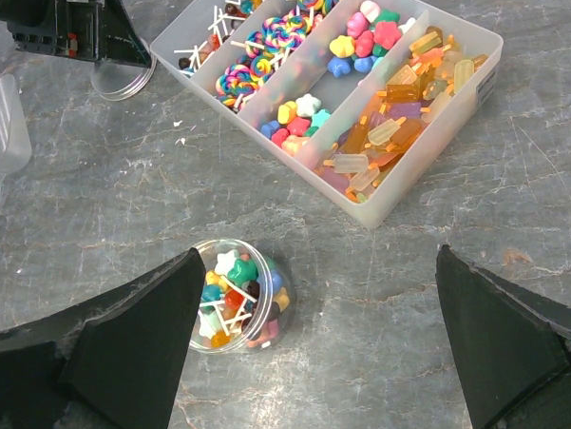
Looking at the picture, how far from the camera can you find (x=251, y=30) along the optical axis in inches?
15.76

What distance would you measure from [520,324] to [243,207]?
319mm

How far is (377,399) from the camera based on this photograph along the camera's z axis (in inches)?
11.49

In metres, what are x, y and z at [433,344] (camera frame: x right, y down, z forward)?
(0.108, 0.095, 0.290)

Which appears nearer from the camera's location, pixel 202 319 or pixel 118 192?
pixel 202 319

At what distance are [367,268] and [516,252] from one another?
0.11 meters

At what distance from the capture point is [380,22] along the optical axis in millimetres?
338

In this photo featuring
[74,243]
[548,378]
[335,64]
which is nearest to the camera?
[548,378]

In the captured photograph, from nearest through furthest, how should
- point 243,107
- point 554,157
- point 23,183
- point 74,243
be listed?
point 554,157
point 243,107
point 74,243
point 23,183

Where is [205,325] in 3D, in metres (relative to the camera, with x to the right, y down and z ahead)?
(-0.060, 0.085, 0.323)

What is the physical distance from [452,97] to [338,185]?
0.11 meters

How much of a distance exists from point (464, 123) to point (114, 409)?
0.33 m

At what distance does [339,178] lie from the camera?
33.0cm

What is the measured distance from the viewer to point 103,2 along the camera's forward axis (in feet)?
1.29

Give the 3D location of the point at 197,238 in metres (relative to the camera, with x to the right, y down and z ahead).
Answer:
(-0.081, 0.022, 0.393)

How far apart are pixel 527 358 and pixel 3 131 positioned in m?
0.62

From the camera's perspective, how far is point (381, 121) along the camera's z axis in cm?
33.6

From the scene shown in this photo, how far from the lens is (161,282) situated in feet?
0.37

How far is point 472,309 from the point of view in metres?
0.11

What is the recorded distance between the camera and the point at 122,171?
456mm

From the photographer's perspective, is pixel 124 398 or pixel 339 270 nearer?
pixel 124 398

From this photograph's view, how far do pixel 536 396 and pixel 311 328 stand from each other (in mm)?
258
